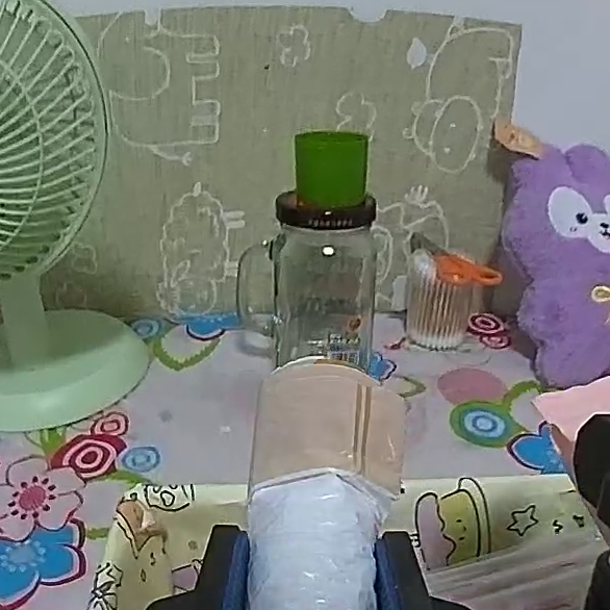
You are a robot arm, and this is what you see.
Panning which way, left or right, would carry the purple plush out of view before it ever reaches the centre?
left
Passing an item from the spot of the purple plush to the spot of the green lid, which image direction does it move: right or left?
left
